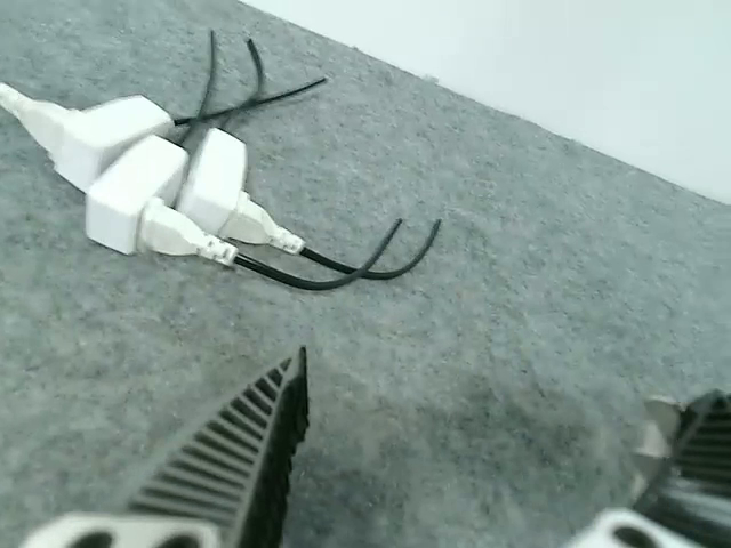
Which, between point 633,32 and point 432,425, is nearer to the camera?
point 432,425

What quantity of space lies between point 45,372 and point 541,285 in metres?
0.23

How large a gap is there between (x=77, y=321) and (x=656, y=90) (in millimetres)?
440

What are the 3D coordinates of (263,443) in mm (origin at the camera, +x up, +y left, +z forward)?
(-30, 16, 92)

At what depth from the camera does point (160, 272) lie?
0.19 metres

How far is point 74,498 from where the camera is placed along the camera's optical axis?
14.3 cm

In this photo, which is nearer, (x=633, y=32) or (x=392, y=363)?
(x=392, y=363)

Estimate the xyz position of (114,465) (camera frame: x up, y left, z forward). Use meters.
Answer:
(-0.056, 0.070, 0.152)

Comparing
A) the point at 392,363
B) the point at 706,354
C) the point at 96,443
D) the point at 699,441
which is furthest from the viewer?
the point at 706,354

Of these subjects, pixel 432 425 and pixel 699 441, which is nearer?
pixel 699 441

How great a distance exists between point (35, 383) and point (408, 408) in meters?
0.13

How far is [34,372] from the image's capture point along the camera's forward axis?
157mm

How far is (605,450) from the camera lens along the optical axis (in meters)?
0.24

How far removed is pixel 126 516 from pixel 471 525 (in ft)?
0.49

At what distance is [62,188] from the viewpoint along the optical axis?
0.636ft

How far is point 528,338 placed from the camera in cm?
25.5

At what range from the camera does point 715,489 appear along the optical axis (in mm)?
82

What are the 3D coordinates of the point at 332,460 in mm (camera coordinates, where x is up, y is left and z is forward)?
(-65, 7, 181)

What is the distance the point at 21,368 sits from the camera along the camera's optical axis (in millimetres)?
156

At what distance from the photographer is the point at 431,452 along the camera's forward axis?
199 millimetres

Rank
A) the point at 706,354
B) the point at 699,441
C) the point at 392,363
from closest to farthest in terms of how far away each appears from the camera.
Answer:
1. the point at 699,441
2. the point at 392,363
3. the point at 706,354

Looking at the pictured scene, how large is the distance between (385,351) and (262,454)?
13.0cm

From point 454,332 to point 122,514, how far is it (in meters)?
0.18
